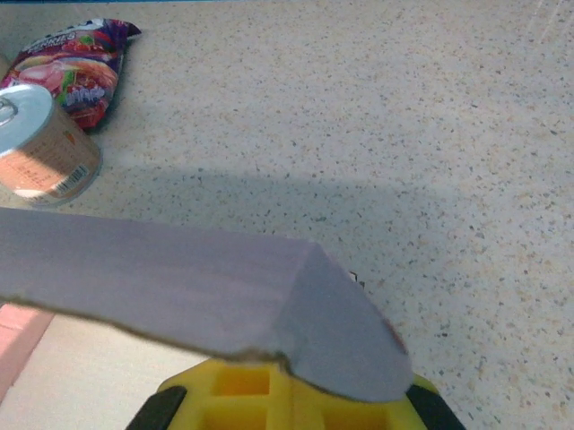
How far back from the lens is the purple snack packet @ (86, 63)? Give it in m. 0.330 m
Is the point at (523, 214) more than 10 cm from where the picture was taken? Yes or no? yes
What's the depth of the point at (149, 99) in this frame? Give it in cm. 34.1 cm
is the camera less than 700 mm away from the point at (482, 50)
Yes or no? yes
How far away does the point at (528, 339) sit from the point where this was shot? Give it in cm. 18.6 cm
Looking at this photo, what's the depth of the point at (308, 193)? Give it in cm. 25.6 cm
